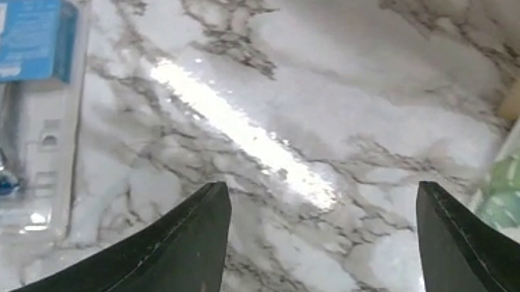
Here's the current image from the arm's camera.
If the blue-card blister pack seen at column 20, row 52 were shoved to the right across the picture, would it head toward the edge or the middle?
the middle
The blue-card blister pack seen at column 20, row 52 would linger in the frame longest under a pan in which direction, right or left?
left
